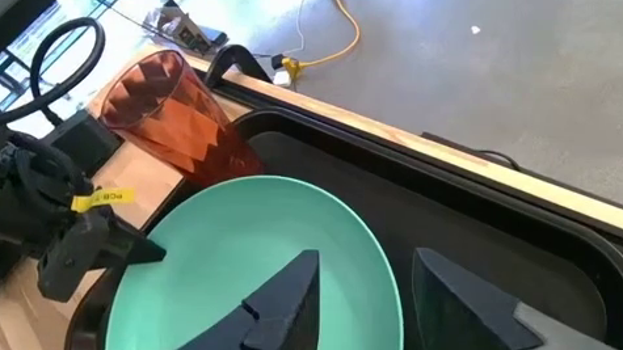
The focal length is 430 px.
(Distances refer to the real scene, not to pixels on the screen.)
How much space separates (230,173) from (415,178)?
0.613 feet

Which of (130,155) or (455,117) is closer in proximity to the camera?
(130,155)

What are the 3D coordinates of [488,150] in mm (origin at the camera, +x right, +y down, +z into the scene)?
(585, -82, 1381)

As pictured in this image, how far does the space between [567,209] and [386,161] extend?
0.519 ft

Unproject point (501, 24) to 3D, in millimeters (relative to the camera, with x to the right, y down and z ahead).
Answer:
(754, -597, 1671)

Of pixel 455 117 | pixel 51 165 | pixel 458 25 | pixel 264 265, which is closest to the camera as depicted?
pixel 51 165

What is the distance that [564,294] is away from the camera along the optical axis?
0.953ft

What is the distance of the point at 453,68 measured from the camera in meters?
1.648

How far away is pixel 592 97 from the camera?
1.318m

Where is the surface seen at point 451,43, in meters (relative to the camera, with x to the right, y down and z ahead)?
(0.574, -0.534, 1.730)

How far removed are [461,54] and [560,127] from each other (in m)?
0.527

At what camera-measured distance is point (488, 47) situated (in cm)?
163.2

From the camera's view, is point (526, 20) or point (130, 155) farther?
point (526, 20)

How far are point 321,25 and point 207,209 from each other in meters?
1.979

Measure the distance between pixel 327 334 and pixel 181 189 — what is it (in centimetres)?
26.4

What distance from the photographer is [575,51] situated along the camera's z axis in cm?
144.6

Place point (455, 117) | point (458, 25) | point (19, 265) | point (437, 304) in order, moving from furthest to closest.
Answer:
point (458, 25)
point (455, 117)
point (19, 265)
point (437, 304)

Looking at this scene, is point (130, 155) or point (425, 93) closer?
point (130, 155)

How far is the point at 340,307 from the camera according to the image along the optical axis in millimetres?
348

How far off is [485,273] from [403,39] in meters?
1.705

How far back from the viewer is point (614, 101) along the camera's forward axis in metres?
1.279

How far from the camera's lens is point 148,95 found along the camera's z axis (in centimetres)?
39.0

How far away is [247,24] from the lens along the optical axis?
8.333 ft
